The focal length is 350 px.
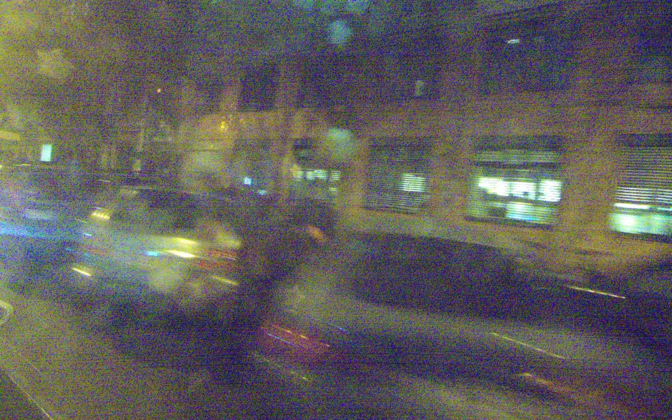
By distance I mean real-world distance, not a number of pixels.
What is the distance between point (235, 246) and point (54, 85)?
790 inches

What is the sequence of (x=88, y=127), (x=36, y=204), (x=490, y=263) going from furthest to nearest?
(x=88, y=127)
(x=36, y=204)
(x=490, y=263)

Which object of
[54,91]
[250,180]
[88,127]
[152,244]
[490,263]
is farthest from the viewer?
[88,127]

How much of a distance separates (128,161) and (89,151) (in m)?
4.44

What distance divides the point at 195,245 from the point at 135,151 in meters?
21.2

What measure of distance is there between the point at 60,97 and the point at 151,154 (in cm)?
537

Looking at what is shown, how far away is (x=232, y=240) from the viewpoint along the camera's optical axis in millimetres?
3365

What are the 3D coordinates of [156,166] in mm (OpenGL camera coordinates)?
(-11017, 3090, -20997)

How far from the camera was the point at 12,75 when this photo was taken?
678 inches

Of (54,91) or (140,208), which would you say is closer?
(140,208)

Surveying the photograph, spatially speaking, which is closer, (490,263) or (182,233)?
(490,263)

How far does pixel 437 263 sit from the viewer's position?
1.86 m

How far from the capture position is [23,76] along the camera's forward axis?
1472 cm

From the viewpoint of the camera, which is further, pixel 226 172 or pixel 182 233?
pixel 226 172

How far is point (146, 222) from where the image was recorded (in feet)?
11.1

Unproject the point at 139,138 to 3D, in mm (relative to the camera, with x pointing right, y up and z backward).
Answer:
(-11909, 4723, -20814)

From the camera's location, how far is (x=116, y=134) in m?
22.3

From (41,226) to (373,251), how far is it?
189 inches

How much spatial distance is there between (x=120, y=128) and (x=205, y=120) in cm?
852

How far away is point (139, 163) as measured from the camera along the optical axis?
20732mm

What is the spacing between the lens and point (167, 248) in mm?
3303

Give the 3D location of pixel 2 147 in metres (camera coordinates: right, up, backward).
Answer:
(-14.11, 2.89, -14.55)

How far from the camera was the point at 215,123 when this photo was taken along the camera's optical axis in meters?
17.3
